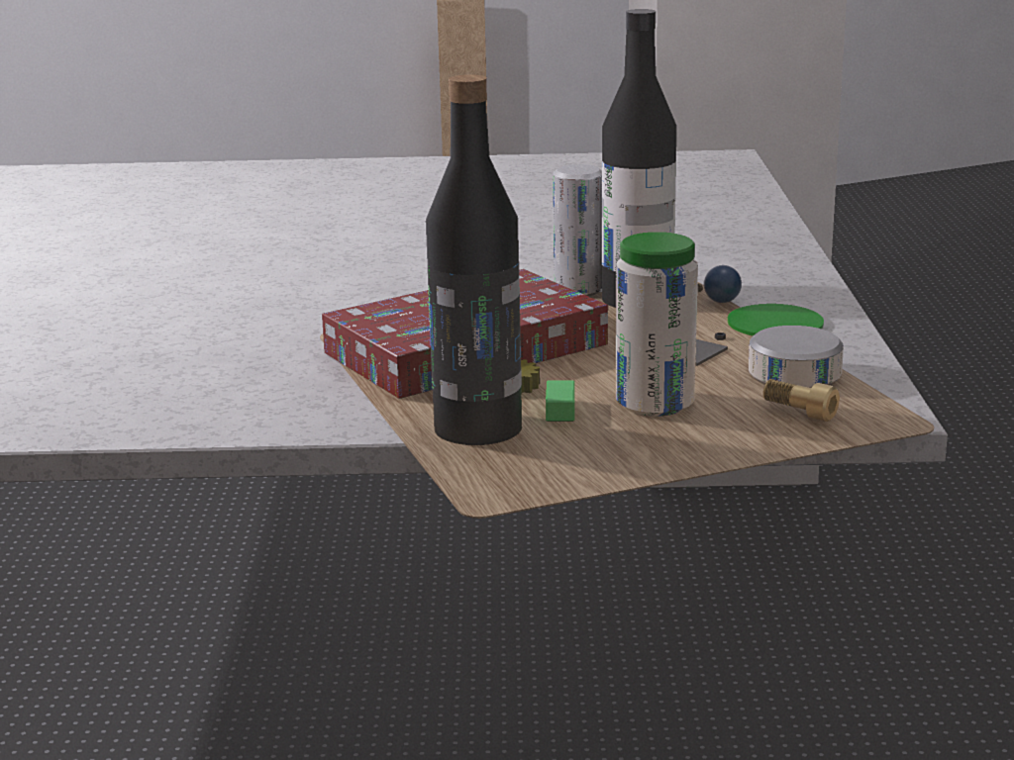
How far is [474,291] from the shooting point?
4.110 feet

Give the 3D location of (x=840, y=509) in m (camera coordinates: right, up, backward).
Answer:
(0.586, -0.227, -2.730)

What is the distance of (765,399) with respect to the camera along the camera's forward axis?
53.56 inches

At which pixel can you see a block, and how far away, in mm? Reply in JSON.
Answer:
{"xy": [560, 401], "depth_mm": 1339}

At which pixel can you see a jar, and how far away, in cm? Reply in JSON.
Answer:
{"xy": [656, 323], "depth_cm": 131.5}

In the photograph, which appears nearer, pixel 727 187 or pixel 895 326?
pixel 727 187

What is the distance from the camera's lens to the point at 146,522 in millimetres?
2739

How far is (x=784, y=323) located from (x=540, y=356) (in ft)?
0.860

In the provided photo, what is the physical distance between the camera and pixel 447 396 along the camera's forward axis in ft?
4.251

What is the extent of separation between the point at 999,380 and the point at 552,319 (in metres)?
2.061

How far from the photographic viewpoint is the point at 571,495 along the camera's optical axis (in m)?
1.210

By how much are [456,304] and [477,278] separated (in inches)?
1.14

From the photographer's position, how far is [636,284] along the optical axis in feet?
4.295

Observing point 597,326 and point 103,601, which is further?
point 103,601

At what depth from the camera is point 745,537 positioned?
263.6 cm

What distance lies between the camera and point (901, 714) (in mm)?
2139

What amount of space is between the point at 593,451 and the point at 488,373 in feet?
0.356

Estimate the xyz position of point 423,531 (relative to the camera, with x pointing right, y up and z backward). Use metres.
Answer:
(-0.145, -0.263, -2.681)

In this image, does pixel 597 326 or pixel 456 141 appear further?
pixel 597 326
